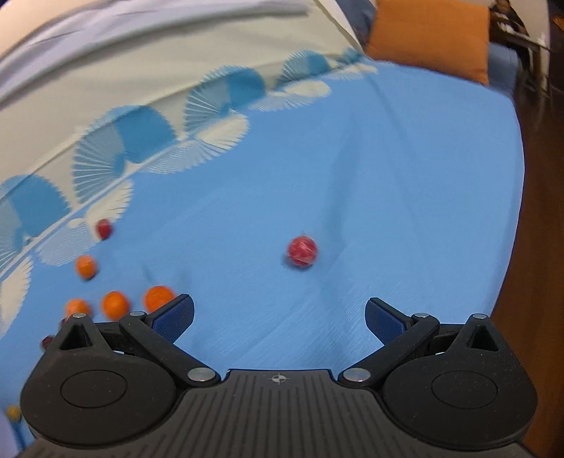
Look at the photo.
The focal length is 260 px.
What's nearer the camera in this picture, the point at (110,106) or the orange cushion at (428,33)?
The point at (110,106).
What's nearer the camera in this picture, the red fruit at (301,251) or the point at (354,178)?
The red fruit at (301,251).
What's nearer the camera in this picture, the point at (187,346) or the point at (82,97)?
The point at (187,346).
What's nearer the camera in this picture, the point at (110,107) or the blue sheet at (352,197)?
The blue sheet at (352,197).
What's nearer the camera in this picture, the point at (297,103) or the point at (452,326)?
The point at (452,326).
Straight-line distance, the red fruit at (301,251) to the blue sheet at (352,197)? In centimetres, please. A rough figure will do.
Approx. 12 cm.
